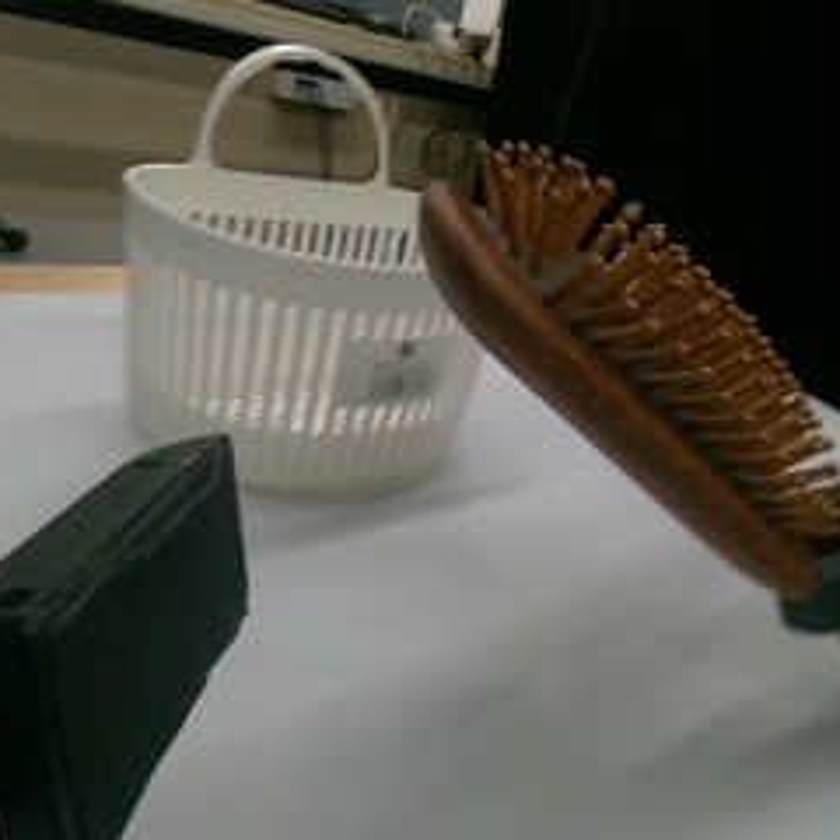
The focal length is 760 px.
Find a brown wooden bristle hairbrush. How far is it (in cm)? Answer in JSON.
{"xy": [607, 320], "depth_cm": 16.0}
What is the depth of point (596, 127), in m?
1.501
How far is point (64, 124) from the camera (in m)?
1.257
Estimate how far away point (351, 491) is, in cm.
31.7
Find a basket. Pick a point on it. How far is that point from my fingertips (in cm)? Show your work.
Where the fingertips would meet: pixel (571, 464), depth ≈ 11.2 cm
Basket: pixel (306, 355), depth ≈ 27.0 cm
Forward = object depth − fingertip depth = 27.0 − 11.2 = 15.8 cm
Right of the fingertips ≈ -7.9 cm
Down from the fingertips ≈ -2.9 cm
Total distance = √(forward² + right² + down²) = √(15.8² + (-7.9)² + (-2.9)²) = 17.9 cm
